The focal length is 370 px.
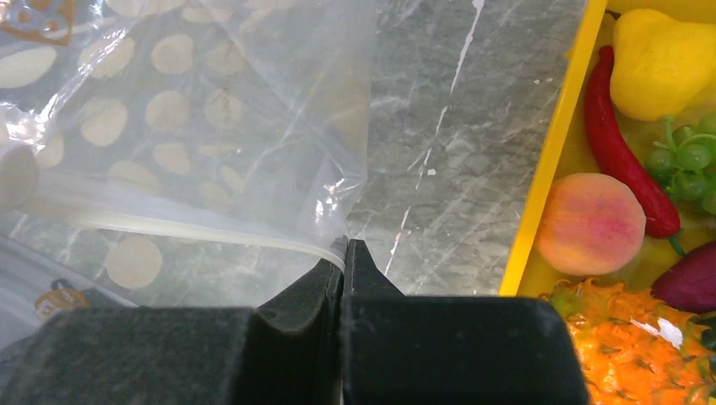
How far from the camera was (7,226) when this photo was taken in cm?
47.4

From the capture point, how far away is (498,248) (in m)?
0.334

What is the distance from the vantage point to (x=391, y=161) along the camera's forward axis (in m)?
0.356

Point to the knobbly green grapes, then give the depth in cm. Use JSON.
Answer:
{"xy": [687, 164], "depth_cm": 26.8}

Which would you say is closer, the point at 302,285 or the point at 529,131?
the point at 302,285

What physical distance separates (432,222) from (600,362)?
16.8 centimetres

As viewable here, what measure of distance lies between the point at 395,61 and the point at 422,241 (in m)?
0.176

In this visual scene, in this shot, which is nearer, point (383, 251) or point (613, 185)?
point (613, 185)

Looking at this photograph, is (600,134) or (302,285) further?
(600,134)

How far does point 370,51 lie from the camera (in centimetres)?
35.9

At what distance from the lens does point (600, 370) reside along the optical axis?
0.226 metres

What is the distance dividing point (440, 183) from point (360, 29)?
171 mm

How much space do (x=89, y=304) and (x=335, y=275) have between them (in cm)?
46.8

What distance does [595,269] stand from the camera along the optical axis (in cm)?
25.9

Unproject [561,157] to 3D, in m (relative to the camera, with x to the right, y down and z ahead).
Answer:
(0.171, -0.038, 0.316)

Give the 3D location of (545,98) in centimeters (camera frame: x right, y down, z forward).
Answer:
(16.0, -9.1, 32.3)

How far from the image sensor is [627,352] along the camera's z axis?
0.223 meters

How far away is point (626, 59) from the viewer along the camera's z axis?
0.892 ft
